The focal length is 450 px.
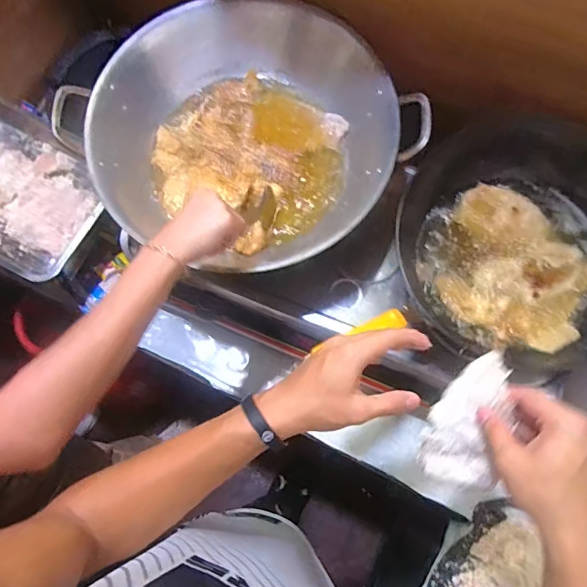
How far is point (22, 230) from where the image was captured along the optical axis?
765mm

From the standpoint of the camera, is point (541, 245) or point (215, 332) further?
point (215, 332)

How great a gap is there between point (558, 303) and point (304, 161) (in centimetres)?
43.3

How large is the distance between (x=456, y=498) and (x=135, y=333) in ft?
1.919

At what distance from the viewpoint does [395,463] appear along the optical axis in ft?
2.393

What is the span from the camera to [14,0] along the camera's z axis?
872 millimetres

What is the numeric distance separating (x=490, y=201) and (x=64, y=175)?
707 millimetres

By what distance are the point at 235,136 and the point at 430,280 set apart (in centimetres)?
38.0

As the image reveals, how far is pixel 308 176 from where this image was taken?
748 millimetres

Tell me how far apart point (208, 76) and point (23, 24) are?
37.2 centimetres

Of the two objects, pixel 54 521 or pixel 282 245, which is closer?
pixel 54 521

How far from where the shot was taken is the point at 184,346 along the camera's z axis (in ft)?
2.780

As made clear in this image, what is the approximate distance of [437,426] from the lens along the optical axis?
0.433 meters

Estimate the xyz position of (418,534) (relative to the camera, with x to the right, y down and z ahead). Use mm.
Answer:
(281, 542, 936)

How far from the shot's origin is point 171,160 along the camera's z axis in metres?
0.755

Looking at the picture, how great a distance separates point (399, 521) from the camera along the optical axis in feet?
3.229

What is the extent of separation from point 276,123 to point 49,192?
39.1 centimetres

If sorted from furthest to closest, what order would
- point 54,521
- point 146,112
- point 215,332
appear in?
point 215,332, point 146,112, point 54,521

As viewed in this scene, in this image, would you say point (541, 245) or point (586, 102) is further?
point (586, 102)

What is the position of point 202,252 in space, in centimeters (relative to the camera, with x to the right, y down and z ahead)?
(-9.8, -3.8, 50.3)

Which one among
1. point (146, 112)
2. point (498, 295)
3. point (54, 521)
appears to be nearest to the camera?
point (54, 521)

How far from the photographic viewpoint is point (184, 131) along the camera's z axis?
77.2 centimetres

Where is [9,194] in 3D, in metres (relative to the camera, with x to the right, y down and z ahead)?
(-0.465, -0.151, 0.785)
